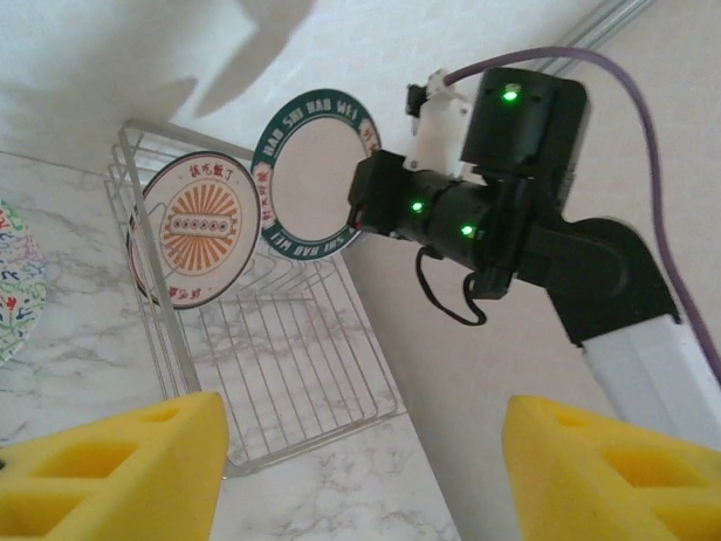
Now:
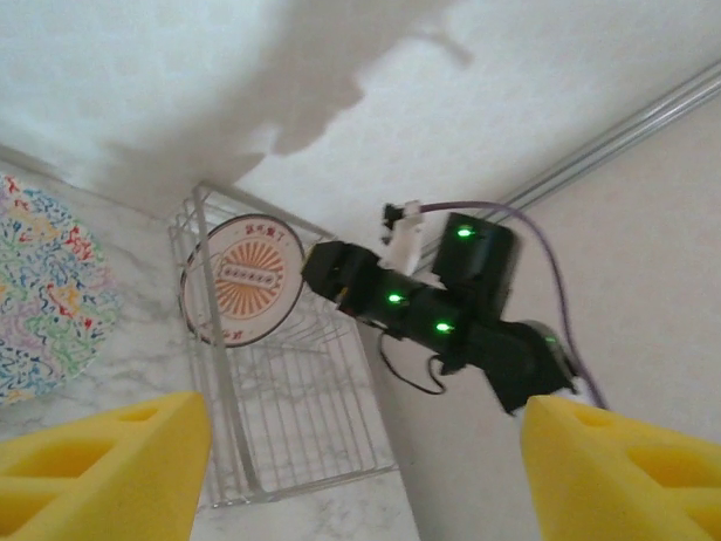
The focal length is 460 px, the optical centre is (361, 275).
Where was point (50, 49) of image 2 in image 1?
out of view
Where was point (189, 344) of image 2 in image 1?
[144, 311]
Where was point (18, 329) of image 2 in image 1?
out of view
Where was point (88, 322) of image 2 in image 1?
[11, 302]
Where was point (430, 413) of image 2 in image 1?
[432, 349]
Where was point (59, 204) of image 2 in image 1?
out of view
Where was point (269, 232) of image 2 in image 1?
[217, 171]
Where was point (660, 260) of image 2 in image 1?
[673, 149]
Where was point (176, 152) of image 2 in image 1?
[87, 88]
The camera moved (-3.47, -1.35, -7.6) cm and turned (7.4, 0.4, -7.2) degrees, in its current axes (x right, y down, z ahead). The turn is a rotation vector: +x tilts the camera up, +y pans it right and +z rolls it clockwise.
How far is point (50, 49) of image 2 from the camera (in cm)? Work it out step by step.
Match in image 1: out of view, so can't triangulate
Depth ~ 42.5 cm
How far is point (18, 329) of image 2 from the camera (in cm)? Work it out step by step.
Match in image 1: out of view, so can't triangulate
Depth ~ 42.1 cm
